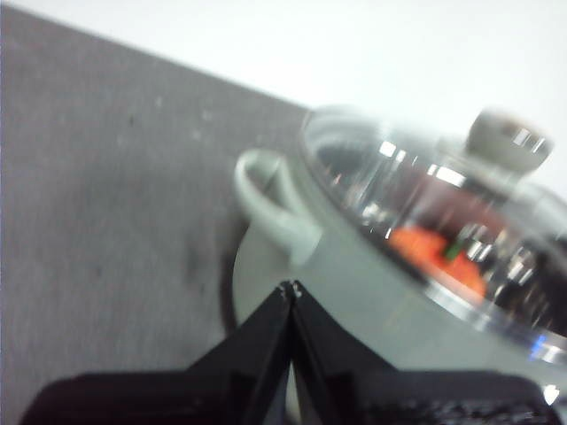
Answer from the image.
- How far is the table at <106, 177> located from the steamer at <355, 292>?
- About 27.9 centimeters
- camera distance: the table at <106, 177> less than the steamer at <355, 292>?
- No
- As seen in the photo, which lies farther from the camera: the spot at <201, 244> or the spot at <266, 401>?
- The spot at <201, 244>
- Give me the range from the camera to the spot at <502, 48>.
- About 83.8 centimeters
- Give me the depth of the spot at <215, 18>.
- About 69.2 centimeters
- How much distance separates the camera from the spot at <400, 258>?
- About 18.2 centimeters
